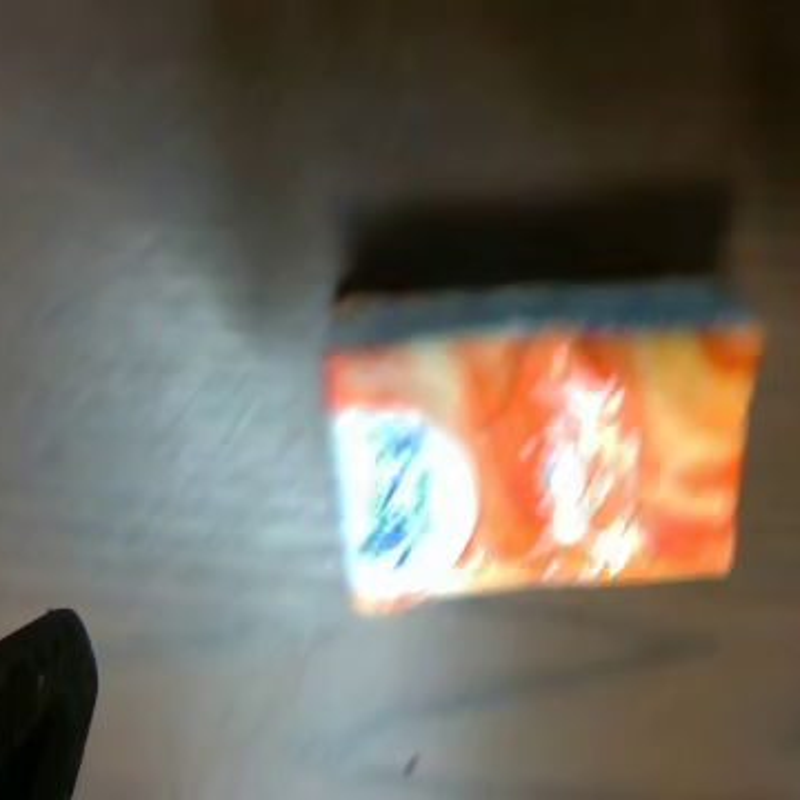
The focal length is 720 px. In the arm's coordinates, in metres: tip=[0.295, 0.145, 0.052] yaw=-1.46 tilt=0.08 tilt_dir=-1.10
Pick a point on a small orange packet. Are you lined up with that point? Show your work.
Small orange packet: pixel (538, 403)
Where the gripper would land: (424, 514)
Offset right in the picture: about 0.018 m
Offset up in the picture: about 0.021 m
Picture right, in the arm's axes = (cos(yaw), sin(yaw)) = (cos(-1.46), sin(-1.46)) = (0.111, -0.994)
Picture up, in the arm's axes = (-sin(yaw), cos(yaw)) = (0.994, 0.111)
Move = offset right * picture right + offset up * picture up = 0.018 * (0.111, -0.994) + 0.021 * (0.994, 0.111) = (0.023, -0.016) m
New position = tip + move = (0.295, 0.145) + (0.023, -0.016) = (0.318, 0.129) m
Distance to move = sqrt(0.023^2 + (-0.016)^2) = 0.028 m
Lined up (within 0.02 m)? 0.028 >= 0.02, so no
